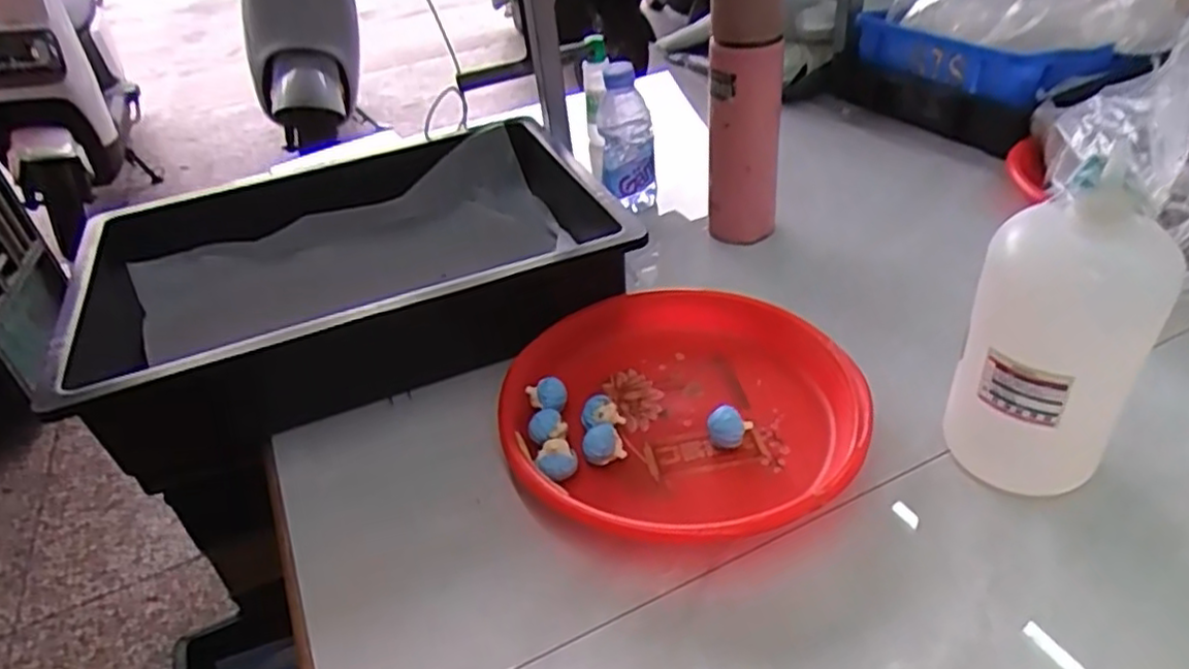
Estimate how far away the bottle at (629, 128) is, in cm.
77.1
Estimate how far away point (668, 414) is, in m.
0.520
